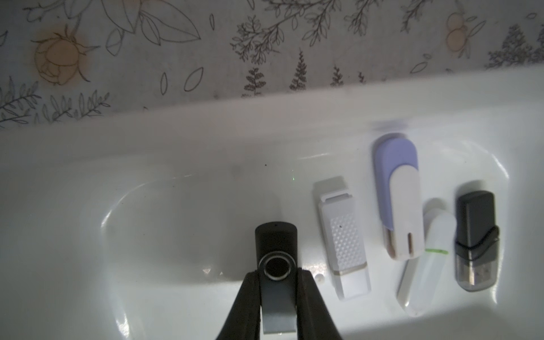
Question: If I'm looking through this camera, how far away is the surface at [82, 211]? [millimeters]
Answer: Looks like 89 mm.

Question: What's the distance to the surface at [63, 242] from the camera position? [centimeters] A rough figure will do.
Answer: About 9 cm from the camera.

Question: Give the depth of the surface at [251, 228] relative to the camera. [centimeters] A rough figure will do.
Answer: Close to 10 cm.

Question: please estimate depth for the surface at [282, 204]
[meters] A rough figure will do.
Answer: Close to 0.09 m.

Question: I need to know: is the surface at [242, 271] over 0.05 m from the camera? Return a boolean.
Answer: True

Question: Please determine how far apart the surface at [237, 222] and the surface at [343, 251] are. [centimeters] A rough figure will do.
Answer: I get 6 cm.

